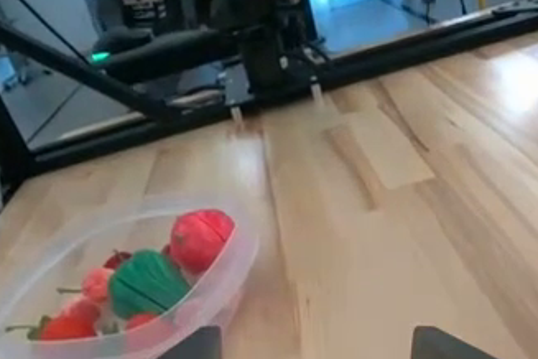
**What's the along-axis gap between the gripper tips and the toy near <203, 229>?
(1) 6.5 inches
(2) 9.5 inches
(3) 14.0 inches**
2

**Looking at the image, is the toy near <203, 229> situated on the gripper's left or right?
(1) left
(2) right**
1

